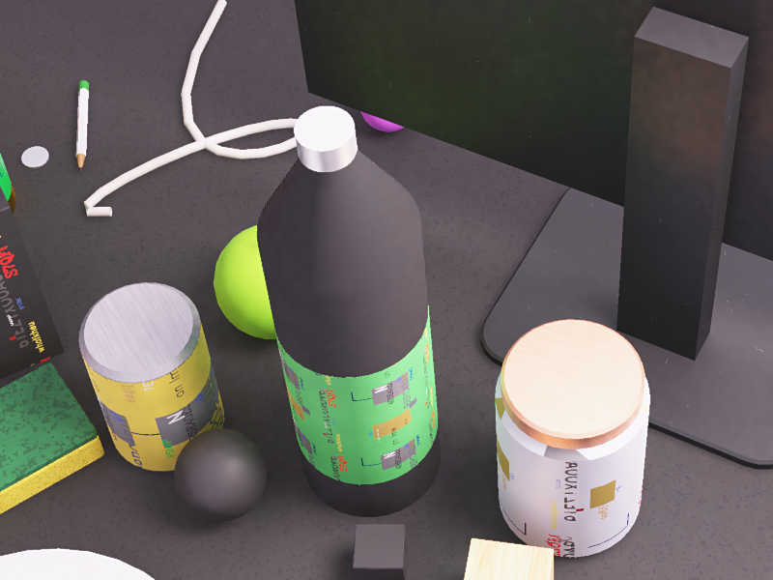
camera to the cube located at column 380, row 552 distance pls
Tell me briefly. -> Around 41.3 inches.
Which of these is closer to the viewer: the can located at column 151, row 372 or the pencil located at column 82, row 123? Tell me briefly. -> Closer: the can
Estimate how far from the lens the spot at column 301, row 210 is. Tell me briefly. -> Approximately 35.3 inches.
